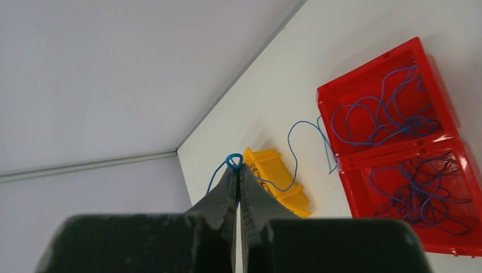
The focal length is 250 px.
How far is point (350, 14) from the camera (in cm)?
40.6
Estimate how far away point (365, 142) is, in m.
0.40
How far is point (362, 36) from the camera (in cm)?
39.5
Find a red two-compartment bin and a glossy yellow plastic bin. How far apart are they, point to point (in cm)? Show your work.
Red two-compartment bin: pixel (408, 172), depth ≈ 35.4 cm
Glossy yellow plastic bin: pixel (263, 160), depth ≈ 53.1 cm
Offset across the image ≈ 19.6 cm
Depth offset = 53.1 - 35.4 = 17.7 cm
Total distance = √(offset across the image² + depth offset²) = √(19.6² + 17.7²) = 26.4 cm
